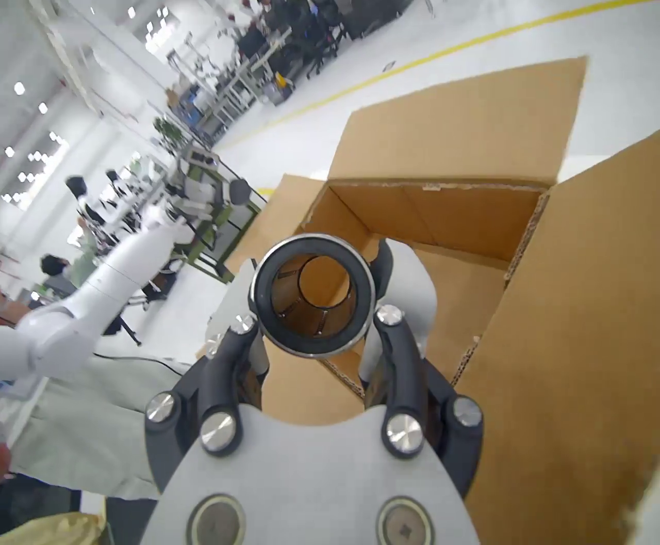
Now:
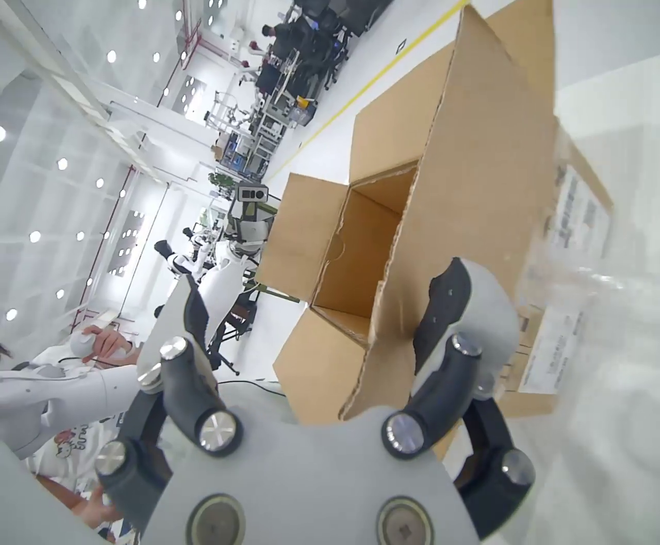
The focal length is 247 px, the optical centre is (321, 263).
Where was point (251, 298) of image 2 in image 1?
[173, 267]
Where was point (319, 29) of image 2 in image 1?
[317, 16]
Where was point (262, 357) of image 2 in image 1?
[173, 333]
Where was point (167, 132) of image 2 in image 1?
[118, 56]
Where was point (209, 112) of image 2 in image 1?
[175, 52]
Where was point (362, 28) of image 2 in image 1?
[358, 33]
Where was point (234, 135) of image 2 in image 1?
[196, 86]
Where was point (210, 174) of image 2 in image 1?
[156, 119]
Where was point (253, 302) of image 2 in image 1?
[174, 272]
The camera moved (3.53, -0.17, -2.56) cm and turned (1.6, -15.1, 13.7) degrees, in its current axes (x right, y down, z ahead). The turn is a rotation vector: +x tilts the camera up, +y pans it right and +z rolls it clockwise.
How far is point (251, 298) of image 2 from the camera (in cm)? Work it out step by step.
In image 1: (173, 267)
Lens distortion: small
With the camera's turn undone = (173, 267) rotated by (-1.6, 15.1, -13.7) degrees = (255, 297)
Shift in x = 255 - 251 = 4 px, too small to triangulate
Depth by eye ~ 368.6 cm
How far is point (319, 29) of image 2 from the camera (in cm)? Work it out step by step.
In image 1: (317, 16)
Lens distortion: too large to triangulate
Depth by eye ~ 368.9 cm
